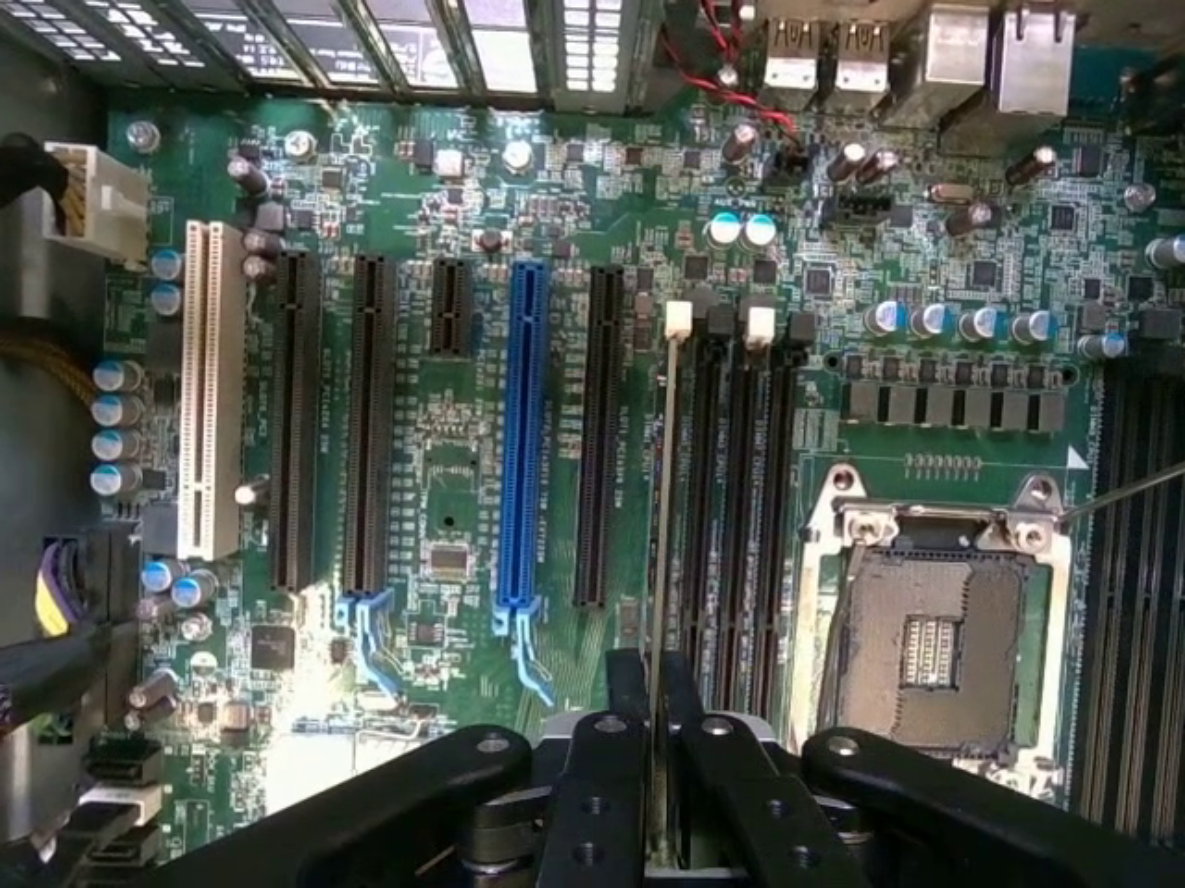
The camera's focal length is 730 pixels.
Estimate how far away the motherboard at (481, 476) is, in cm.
19.7
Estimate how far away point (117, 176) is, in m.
0.179
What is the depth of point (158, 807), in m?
0.200
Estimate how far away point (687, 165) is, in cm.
19.5
